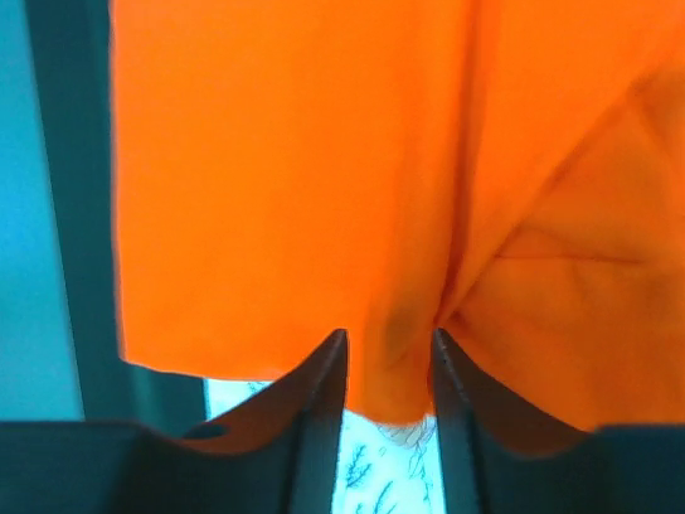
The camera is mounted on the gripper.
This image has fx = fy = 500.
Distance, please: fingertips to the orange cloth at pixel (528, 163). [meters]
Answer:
The orange cloth is 0.069 m away.
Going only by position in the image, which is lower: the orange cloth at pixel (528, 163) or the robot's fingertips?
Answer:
The robot's fingertips are lower in the image.
